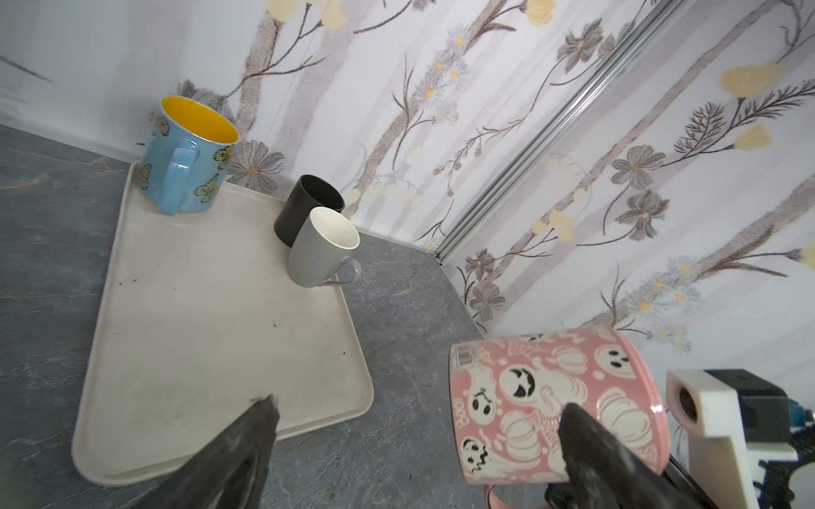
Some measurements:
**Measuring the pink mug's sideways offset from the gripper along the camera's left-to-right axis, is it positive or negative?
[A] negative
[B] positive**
[B] positive

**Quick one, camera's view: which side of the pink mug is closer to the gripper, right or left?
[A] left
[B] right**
[A] left

